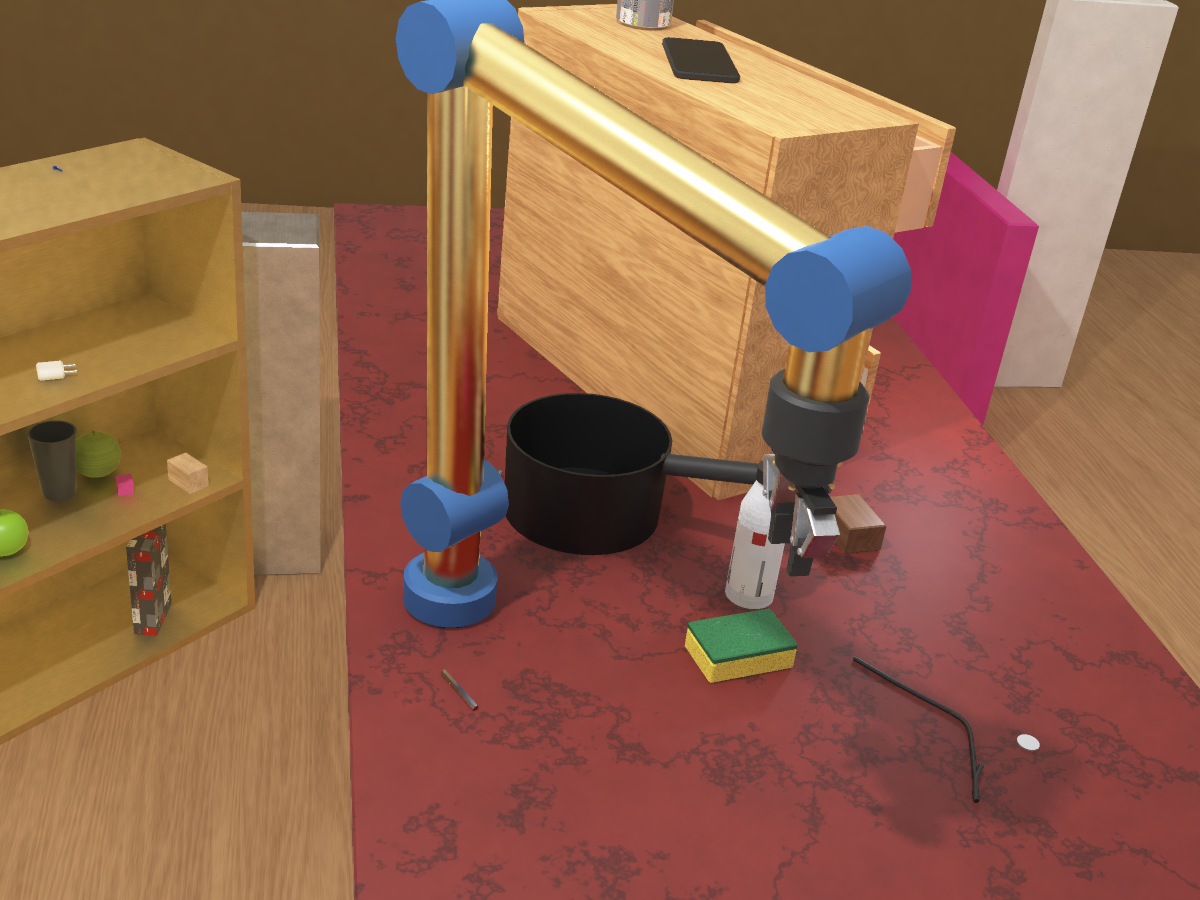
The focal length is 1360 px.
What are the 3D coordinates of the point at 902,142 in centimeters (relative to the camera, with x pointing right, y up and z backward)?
(30.5, 31.0, -136.7)

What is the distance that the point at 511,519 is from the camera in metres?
1.394

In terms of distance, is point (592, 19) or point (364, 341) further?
point (364, 341)

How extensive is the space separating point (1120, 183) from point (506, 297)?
1.976 m

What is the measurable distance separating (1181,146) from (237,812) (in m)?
3.576

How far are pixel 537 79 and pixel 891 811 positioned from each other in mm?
637

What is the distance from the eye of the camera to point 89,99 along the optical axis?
3.768 metres

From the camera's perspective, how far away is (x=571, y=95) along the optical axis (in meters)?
0.952

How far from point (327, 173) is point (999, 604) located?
3.012m

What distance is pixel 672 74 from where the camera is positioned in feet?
4.709

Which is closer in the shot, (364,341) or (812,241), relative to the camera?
(812,241)

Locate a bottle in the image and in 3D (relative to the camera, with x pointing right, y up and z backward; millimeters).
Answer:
[754,552], at (146, -97, -1283)

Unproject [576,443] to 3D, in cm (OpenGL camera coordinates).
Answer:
(-2.6, 0.7, -148.6)

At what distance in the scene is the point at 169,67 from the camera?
3748 mm

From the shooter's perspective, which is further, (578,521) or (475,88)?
(578,521)

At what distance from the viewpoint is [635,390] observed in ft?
5.150

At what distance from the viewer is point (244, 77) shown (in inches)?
149.06

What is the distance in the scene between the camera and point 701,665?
4.010 feet

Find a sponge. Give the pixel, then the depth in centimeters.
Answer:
[740,645], 121.8 centimeters
